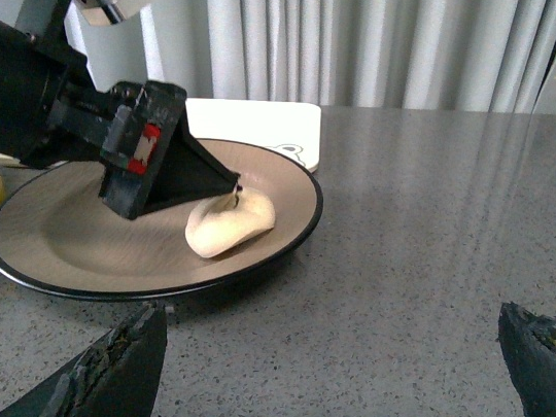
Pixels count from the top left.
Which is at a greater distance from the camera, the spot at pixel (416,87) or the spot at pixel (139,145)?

spot at pixel (416,87)

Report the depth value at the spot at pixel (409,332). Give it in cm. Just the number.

24.4

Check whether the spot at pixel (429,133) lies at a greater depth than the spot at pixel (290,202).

Yes

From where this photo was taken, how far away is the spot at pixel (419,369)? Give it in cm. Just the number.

22.0

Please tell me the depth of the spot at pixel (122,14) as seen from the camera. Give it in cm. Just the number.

20.4

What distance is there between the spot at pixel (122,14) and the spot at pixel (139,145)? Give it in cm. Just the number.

7.1

